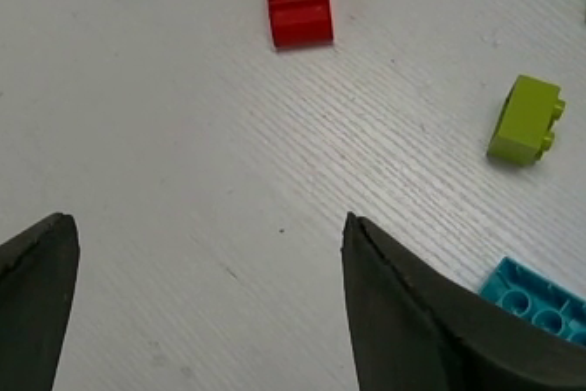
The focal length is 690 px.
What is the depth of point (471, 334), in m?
0.08
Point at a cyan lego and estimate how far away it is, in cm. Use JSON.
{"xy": [513, 287], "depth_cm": 30.7}
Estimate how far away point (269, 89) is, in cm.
36.4
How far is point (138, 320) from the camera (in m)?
0.34
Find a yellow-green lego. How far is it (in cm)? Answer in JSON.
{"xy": [522, 138], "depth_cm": 30.3}
